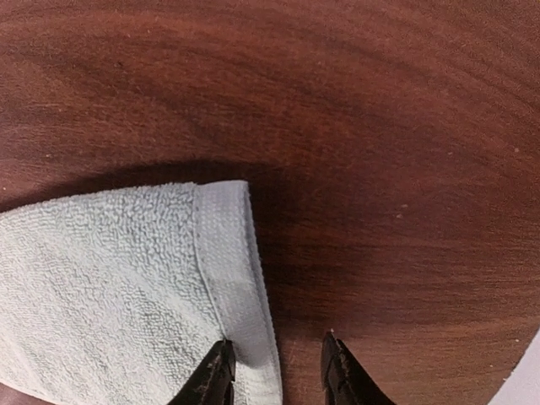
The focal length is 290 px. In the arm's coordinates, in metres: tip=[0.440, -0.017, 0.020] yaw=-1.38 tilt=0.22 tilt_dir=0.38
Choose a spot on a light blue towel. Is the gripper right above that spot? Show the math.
Light blue towel: at (122, 282)
Where the gripper would land: (279, 351)
Gap right in the picture ≈ -0.056 m
Gap up in the picture ≈ 0.026 m
Picture right, in the arm's axes = (cos(yaw), sin(yaw)) = (cos(-1.38), sin(-1.38)) = (0.190, -0.982)
Picture up, in the arm's axes = (-sin(yaw), cos(yaw)) = (0.982, 0.190)
Move = gap right · picture right + gap up · picture up = -0.056 · (0.190, -0.982) + 0.026 · (0.982, 0.190) = (0.015, 0.060) m
New position = tip + move = (0.440, -0.017) + (0.015, 0.060) = (0.455, 0.043) m
Length of the move = √(0.015² + 0.060²) = 0.062 m
Lined up (within 0.02 m)? 0.062 ≥ 0.02, so no
